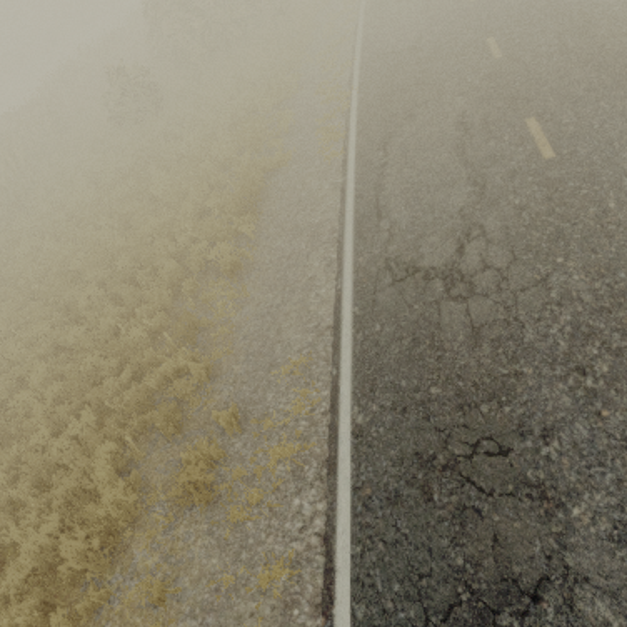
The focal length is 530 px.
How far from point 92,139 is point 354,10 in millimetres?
11778

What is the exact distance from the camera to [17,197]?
62.1 feet

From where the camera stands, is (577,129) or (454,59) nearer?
(577,129)

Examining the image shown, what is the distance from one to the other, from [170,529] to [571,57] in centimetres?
1250

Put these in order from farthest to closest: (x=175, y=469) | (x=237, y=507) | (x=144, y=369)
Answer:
1. (x=144, y=369)
2. (x=175, y=469)
3. (x=237, y=507)

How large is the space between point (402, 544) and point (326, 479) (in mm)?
1349

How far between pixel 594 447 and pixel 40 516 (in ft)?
24.0

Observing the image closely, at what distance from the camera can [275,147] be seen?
15.0 meters

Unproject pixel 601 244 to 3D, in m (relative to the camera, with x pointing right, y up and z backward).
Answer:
(3.98, 0.95, -7.91)

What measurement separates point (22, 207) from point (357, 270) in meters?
15.4

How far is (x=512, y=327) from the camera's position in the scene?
732 cm

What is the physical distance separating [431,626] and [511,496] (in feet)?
5.06

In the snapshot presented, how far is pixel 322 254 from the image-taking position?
10.4 meters

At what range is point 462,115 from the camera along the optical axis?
39.6ft

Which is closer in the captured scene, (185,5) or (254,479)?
(254,479)

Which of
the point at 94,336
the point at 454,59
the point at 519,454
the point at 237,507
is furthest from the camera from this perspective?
the point at 454,59

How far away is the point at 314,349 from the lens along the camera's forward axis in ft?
28.1

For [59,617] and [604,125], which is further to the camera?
[604,125]

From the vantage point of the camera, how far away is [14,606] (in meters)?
6.50

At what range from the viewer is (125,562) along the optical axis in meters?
6.78

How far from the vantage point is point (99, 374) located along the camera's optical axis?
9930 millimetres

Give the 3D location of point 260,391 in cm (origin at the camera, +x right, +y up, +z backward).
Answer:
(-85, -123, -829)

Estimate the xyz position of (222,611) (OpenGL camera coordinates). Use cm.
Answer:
(-105, -341, -594)
